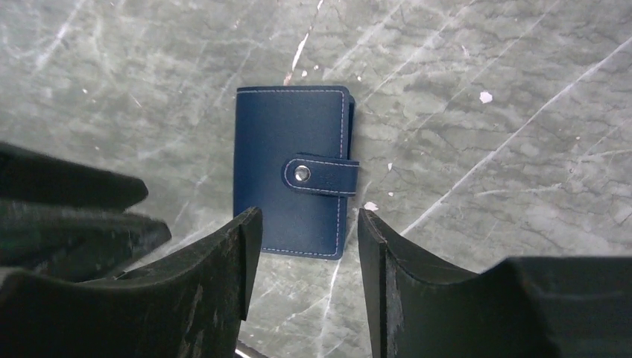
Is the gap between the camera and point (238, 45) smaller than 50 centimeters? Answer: Yes.
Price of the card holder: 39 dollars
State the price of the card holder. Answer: The card holder costs 39 dollars.
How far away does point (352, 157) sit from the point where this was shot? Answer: 20.9 centimeters.
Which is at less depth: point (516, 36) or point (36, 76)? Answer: Point (516, 36).
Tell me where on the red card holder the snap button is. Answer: The card holder is navy blue, not red, and its snap button is on the strap's rounded end.
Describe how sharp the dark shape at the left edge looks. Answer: Blurry and out of focus
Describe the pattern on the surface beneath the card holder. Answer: Grey marble-like with pale veins
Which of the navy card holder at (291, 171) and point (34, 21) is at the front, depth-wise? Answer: The navy card holder at (291, 171).
